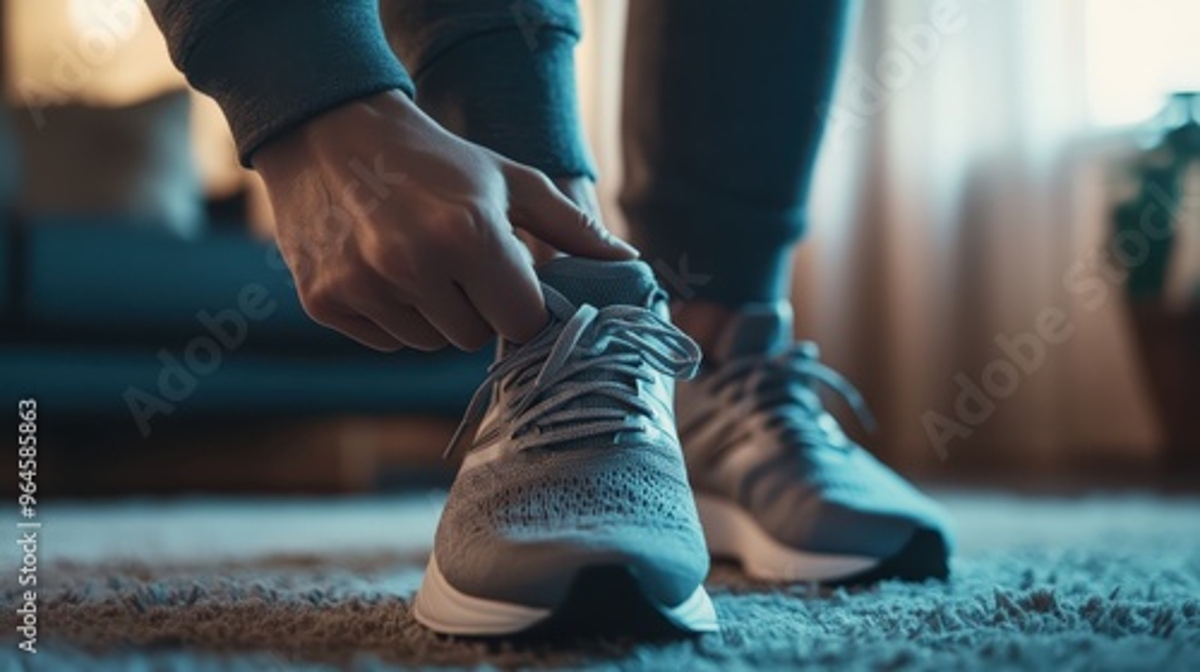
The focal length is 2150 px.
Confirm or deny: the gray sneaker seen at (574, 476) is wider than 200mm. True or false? false
